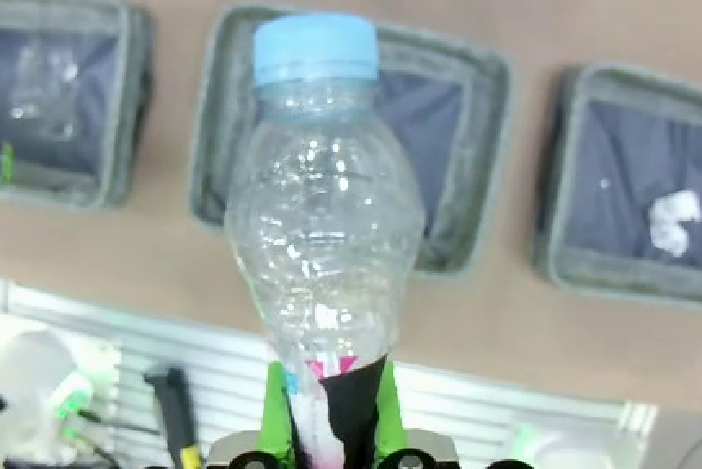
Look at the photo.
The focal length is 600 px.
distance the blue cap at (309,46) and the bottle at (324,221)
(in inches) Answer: 1.6
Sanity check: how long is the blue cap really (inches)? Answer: 1.2
